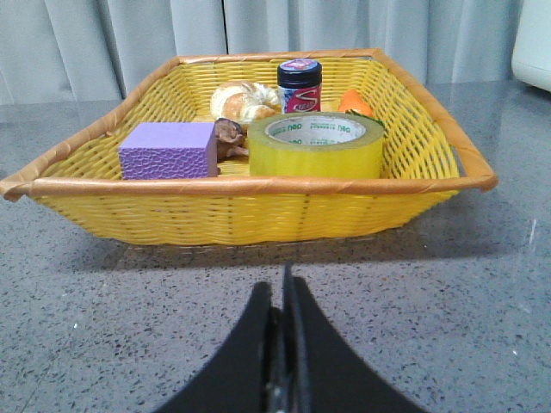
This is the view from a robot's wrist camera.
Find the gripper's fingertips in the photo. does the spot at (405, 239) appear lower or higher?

In the photo, the spot at (405, 239) appears higher than the gripper's fingertips.

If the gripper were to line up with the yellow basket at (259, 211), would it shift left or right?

Easy: left.

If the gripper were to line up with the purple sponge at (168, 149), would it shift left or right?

Easy: left.

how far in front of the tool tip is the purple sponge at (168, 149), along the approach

0.186 metres or so.

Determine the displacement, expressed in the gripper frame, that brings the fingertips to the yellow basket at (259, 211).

You'd move 0.012 metres to the left, 0.030 metres down and 0.144 metres forward.

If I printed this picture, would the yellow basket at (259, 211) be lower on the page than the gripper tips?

No.

